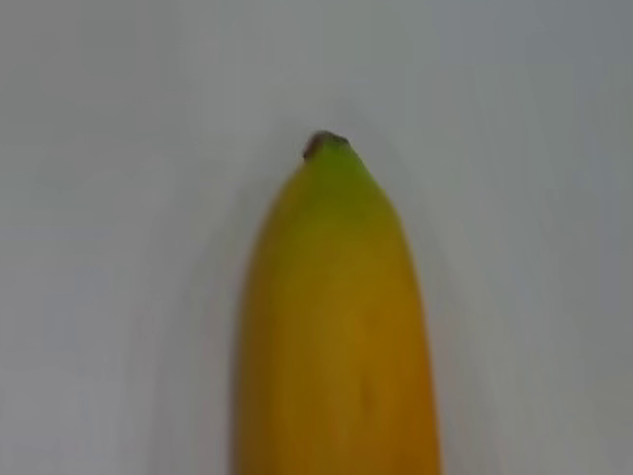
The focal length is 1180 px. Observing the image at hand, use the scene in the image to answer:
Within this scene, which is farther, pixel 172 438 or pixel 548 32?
pixel 548 32

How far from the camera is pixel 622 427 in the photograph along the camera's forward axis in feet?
0.810

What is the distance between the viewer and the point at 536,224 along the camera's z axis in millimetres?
258

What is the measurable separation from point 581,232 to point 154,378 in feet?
0.316

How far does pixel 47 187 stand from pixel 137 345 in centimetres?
3.8

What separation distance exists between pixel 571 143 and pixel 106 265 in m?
0.105

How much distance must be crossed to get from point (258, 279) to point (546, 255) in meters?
0.071

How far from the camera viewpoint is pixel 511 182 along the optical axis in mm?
260

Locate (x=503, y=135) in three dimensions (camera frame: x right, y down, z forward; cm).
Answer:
(4.0, -2.2, 26.4)

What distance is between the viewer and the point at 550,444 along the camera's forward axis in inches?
9.56

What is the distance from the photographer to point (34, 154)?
0.792 ft

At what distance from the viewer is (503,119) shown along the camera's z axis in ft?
0.870

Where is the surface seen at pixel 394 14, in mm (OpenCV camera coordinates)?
(18, -51, 270)

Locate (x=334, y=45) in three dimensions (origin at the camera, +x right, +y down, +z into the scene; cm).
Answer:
(0.4, -4.3, 26.4)

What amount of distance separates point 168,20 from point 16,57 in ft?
0.114

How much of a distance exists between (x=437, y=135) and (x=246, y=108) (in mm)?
42

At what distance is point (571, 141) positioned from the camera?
0.267 metres

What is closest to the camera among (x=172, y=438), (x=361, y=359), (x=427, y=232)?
(x=361, y=359)

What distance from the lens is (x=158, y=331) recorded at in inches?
9.15

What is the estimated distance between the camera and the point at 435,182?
257mm

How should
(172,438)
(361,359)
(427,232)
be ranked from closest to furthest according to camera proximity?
(361,359), (172,438), (427,232)

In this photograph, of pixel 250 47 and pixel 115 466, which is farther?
pixel 250 47

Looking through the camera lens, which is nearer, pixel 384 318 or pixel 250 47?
pixel 384 318
